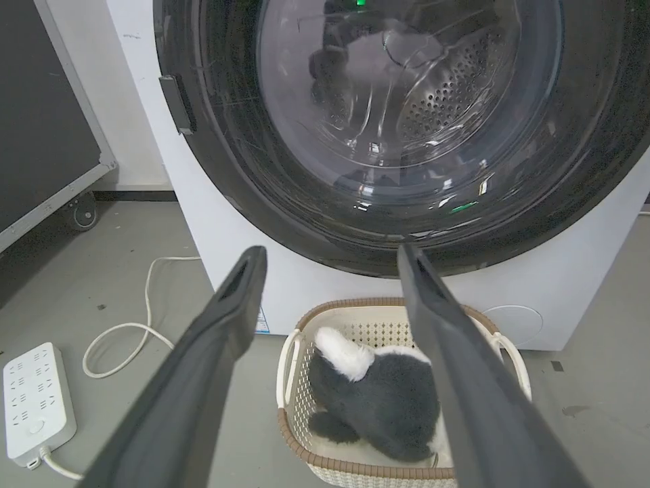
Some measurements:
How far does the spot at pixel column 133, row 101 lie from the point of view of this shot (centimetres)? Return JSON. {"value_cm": 97.6}
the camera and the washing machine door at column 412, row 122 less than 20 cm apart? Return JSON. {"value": false}
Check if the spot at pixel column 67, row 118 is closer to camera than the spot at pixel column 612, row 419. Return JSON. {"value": false}
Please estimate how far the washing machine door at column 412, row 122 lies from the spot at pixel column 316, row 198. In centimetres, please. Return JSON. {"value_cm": 14.9}
